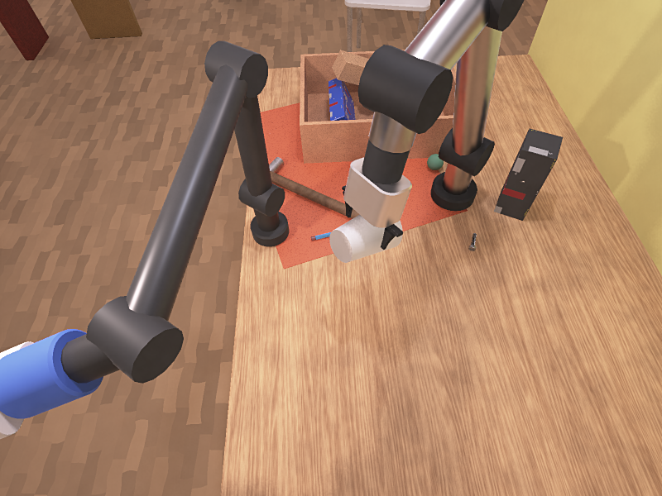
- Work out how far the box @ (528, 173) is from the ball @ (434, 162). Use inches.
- Approximately 9.0 in.
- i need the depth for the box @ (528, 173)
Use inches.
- Approximately 32.6 in.
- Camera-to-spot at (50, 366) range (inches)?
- Approximately 15.9 in.
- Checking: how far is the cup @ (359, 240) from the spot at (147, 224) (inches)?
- Approximately 61.3 in.
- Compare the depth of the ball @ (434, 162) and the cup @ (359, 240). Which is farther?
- The ball.
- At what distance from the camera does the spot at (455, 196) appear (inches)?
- Approximately 36.6 in.
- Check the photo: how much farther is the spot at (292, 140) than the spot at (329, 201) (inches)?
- Approximately 6.3 in.
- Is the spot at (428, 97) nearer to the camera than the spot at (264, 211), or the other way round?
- The spot at (428, 97).
